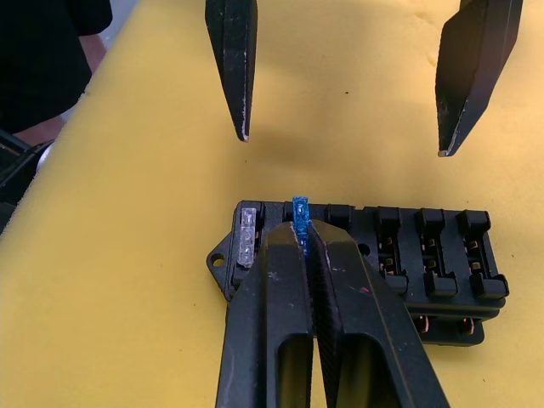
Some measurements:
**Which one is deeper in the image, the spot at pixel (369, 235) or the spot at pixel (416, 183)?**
The spot at pixel (416, 183).

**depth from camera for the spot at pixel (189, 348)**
118 millimetres.

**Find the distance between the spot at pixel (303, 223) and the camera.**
105 millimetres.

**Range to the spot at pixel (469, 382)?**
115 millimetres.

